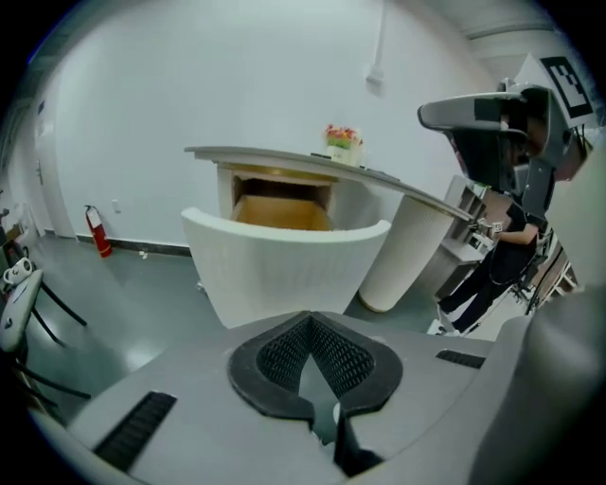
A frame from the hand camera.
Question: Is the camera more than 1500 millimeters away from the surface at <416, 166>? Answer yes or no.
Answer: No.

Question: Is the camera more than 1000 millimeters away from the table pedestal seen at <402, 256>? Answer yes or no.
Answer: No.

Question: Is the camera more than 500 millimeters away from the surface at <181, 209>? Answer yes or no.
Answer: Yes.

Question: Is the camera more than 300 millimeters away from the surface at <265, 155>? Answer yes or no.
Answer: No.

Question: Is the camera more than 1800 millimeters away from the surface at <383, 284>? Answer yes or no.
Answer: No.

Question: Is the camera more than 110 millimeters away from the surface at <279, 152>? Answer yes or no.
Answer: Yes.

